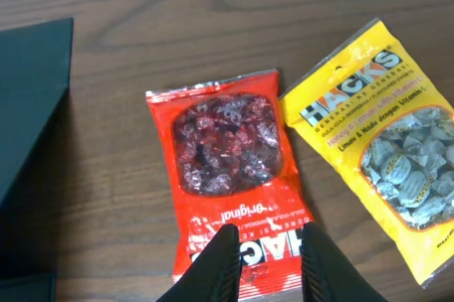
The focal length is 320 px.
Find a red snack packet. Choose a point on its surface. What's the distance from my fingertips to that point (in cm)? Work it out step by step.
Where the fingertips would meet: at (265, 249), depth ≈ 9.5 cm
Red snack packet: at (234, 178), depth ≈ 23.8 cm
Ahead = object depth - fingertip depth = 23.8 - 9.5 = 14.3 cm
Right of the fingertips ≈ -2.3 cm
Down from the fingertips ≈ 0.0 cm
Straight-line distance = √(ahead² + right² + down²) = √(14.3² + (-2.3)² + 0.0²) = 14.5 cm
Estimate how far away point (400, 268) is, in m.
0.23
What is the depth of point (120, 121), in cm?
28.9
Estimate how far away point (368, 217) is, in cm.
24.4
